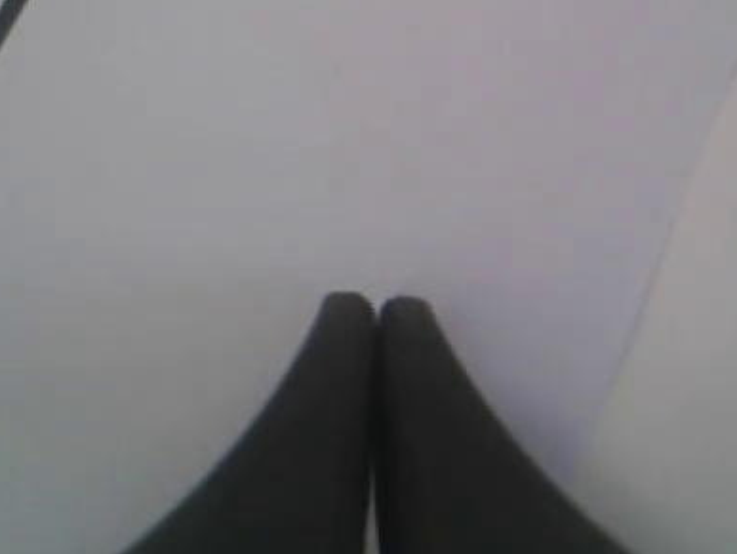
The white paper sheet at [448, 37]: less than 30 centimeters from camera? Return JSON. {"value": true}
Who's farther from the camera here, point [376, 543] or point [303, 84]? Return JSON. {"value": "point [303, 84]"}
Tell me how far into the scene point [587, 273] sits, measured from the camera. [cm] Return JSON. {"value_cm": 13.5}
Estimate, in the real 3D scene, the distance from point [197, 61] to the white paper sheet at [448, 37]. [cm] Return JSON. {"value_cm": 3.8}
